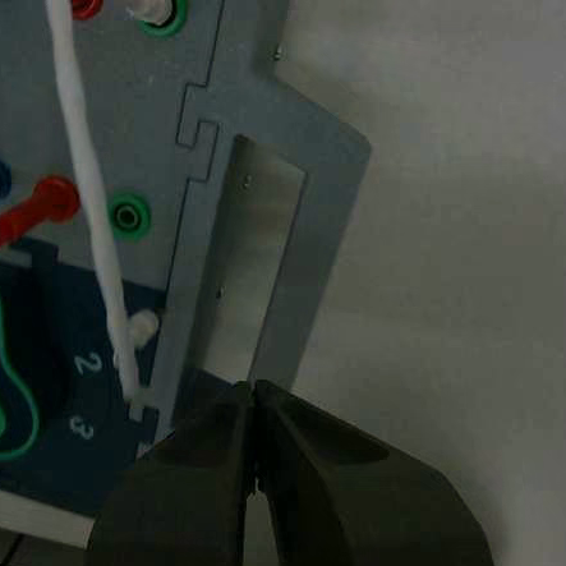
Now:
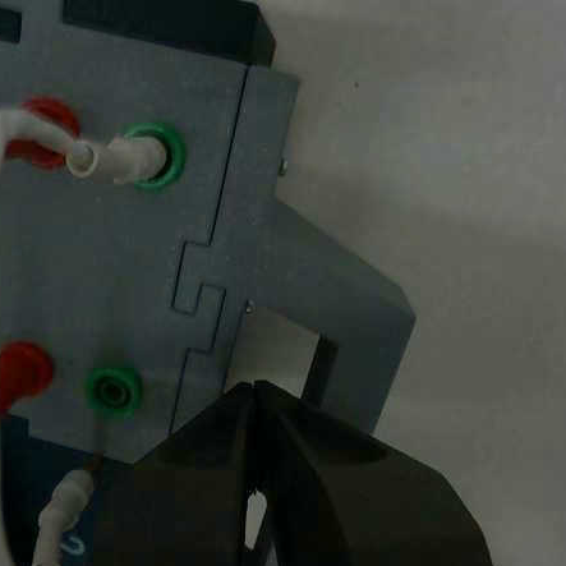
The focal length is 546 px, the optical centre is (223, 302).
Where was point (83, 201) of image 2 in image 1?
[98, 45]
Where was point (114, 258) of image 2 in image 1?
[121, 92]
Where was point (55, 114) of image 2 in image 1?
out of view
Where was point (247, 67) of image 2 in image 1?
out of view
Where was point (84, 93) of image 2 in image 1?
out of view
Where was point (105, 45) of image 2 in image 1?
out of view
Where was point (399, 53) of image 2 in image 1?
out of view
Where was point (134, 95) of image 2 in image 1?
out of view
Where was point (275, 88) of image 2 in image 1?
out of view
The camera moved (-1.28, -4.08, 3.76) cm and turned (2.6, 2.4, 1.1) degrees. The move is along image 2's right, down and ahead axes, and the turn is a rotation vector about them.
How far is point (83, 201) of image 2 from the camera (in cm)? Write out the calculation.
Match in image 1: (98, 45)
Lens distortion: small
Corrected for the turn = (98, 45) rotated by (-2.6, -2.4, -1.1) degrees = (72, 75)
Disparity in y = 75 - 201 = -126 px
Pixels from centre = 75 - 302 = -227 px
Depth = (focal length × move down - pixels from centre × move ahead) / disparity = (546 × (-4.08) - (-227) × 3.76) / (-126) = (-2227.68 - (-853.52)) / (-126) = -1374.16 / (-126) = 10.9 cm
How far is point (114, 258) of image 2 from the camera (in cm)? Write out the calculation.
Match in image 1: (121, 92)
Lens distortion: small
Corrected for the turn = (121, 92) rotated by (-2.6, -2.4, -1.1) degrees = (95, 120)
Disparity in y = 120 - 258 = -138 px
Pixels from centre = 120 - 302 = -182 px
Depth = (focal length × move down - pixels from centre × move ahead) / disparity = (546 × (-4.08) - (-182) × 3.76) / (-138) = (-2227.68 - (-684.32)) / (-138) = -1543.36 / (-138) = 11.2 cm
